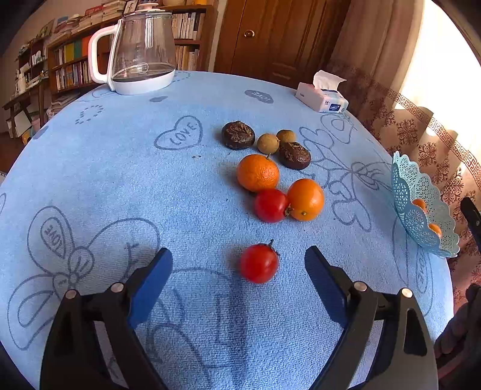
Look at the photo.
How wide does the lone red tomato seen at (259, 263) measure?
2.6 cm.
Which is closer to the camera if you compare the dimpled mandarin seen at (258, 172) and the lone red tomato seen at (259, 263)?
The lone red tomato.
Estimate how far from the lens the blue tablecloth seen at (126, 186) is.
15.1 cm.
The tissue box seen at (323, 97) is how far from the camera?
35.3 cm.
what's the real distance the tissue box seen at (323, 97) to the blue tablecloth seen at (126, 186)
42.8 cm.
